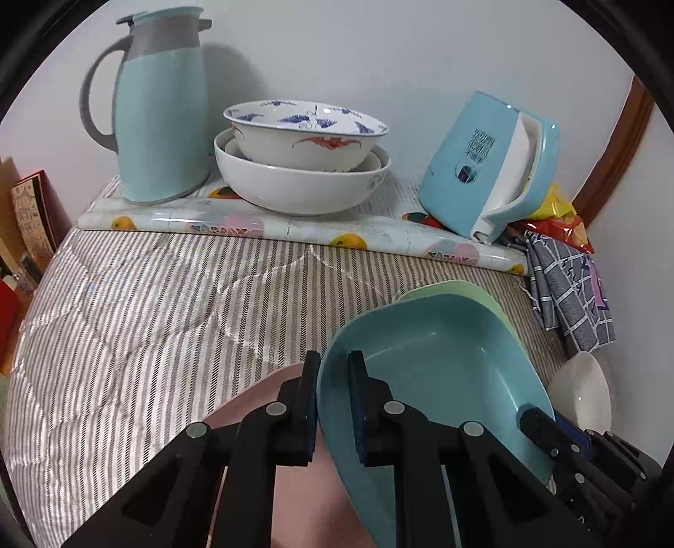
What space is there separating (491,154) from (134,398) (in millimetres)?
421

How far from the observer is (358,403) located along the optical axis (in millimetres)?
84

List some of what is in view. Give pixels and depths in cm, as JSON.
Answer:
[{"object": "pink plate", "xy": [309, 502], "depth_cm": 12.5}]

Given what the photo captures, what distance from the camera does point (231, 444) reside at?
66 mm

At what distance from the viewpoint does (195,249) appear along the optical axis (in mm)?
223

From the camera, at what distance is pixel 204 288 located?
0.203 m

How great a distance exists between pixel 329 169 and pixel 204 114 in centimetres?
17.6

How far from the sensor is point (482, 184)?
10.06 inches

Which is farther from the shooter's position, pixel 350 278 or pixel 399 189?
pixel 399 189

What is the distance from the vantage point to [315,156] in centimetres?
19.9

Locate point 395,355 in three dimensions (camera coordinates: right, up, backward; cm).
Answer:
(3.6, -3.5, -14.3)

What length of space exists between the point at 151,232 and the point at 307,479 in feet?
0.889

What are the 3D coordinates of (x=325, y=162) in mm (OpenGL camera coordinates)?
(-7, 114, -206)

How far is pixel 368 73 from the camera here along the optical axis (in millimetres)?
261

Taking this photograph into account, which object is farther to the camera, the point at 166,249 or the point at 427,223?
the point at 427,223

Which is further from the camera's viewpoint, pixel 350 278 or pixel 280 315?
pixel 350 278

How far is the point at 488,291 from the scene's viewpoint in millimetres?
279

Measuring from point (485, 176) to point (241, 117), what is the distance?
29.5cm
